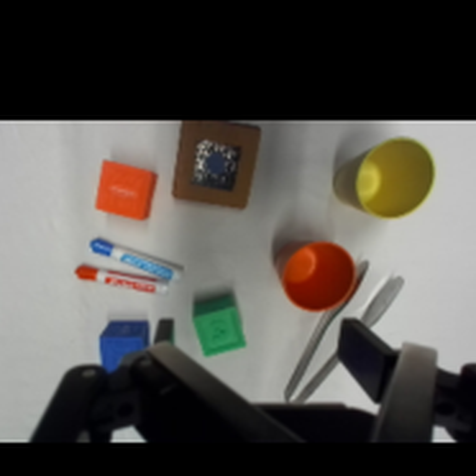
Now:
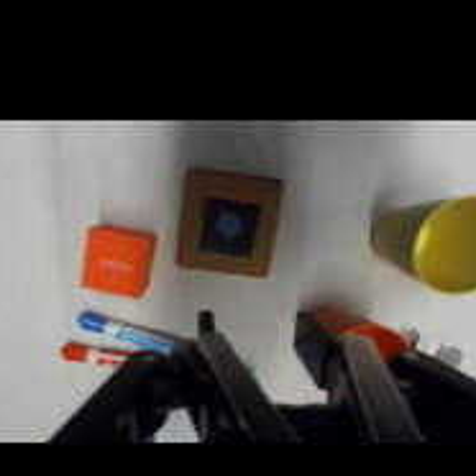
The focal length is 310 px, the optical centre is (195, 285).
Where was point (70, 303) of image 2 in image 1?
[84, 228]
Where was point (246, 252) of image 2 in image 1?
[229, 186]
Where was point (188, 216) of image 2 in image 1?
[183, 154]
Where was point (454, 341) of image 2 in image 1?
[400, 272]
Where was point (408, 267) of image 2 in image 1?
[355, 198]
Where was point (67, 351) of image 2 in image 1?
[80, 271]
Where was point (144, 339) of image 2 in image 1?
[144, 261]
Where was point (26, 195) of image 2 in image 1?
[51, 136]
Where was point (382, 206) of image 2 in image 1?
[343, 155]
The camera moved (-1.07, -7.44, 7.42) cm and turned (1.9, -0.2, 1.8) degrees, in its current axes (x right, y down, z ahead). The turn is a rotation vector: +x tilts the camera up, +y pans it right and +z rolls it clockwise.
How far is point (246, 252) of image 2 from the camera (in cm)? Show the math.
In image 1: (229, 186)
Lens distortion: small
Without the rotation = (229, 186) rotated by (-1.9, 0.2, -1.8) degrees = (227, 196)
Disparity in y = 196 - 252 = -56 px
Pixels from centre = 196 - 285 = -89 px
Depth = (focal length * move down - pixels from centre * move ahead) / disparity = (310 * (-7.44) - (-89) * 7.42) / (-56) = (-2306.4 - (-660.38)) / (-56) = -1646.02 / (-56) = 29.4 cm
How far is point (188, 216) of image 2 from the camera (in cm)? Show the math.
In image 1: (183, 154)
Lens distortion: small
Without the rotation = (183, 154) rotated by (-1.9, 0.2, -1.8) degrees = (180, 166)
Disparity in y = 166 - 216 = -50 px
Pixels from centre = 166 - 285 = -119 px
Depth = (focal length * move down - pixels from centre * move ahead) / disparity = (310 * (-7.44) - (-119) * 7.42) / (-50) = (-2306.4 - (-882.98)) / (-50) = -1423.42 / (-50) = 28.5 cm
